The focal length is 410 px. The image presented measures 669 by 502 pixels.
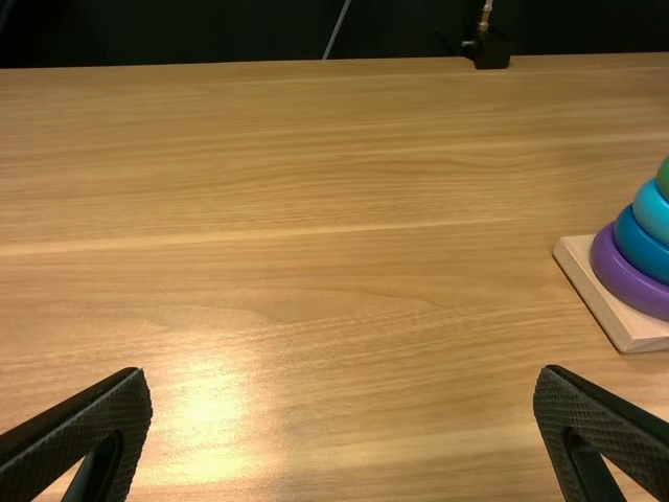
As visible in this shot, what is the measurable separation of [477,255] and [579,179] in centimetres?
15.3

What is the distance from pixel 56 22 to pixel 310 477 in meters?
0.65

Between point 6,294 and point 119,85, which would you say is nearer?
point 6,294

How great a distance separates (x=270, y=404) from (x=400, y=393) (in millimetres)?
70

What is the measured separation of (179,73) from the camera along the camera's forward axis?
0.52 meters

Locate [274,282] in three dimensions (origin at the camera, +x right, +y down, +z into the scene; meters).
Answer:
(-0.043, 0.023, 0.275)

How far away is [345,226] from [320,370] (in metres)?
0.12

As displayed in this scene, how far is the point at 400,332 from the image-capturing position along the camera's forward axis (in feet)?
0.81

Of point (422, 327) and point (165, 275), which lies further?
point (165, 275)

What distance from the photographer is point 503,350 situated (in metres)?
0.24

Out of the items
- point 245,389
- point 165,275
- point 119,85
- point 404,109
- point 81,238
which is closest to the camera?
point 245,389

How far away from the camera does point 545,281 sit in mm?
277

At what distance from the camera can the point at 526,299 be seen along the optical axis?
0.875 ft

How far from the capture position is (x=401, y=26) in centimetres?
56.9

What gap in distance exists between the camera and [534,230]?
1.035 ft

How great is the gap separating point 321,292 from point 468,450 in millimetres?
125

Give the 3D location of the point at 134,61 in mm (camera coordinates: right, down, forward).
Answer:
(-286, -264, 569)

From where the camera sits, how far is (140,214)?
0.32 metres

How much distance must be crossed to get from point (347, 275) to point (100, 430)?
220mm

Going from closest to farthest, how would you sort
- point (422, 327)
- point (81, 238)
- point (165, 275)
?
point (422, 327)
point (165, 275)
point (81, 238)

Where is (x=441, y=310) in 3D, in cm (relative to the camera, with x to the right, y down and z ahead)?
(6.6, 3.9, 26.0)

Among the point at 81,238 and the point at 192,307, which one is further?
the point at 81,238

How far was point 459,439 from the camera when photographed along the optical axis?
0.20 metres
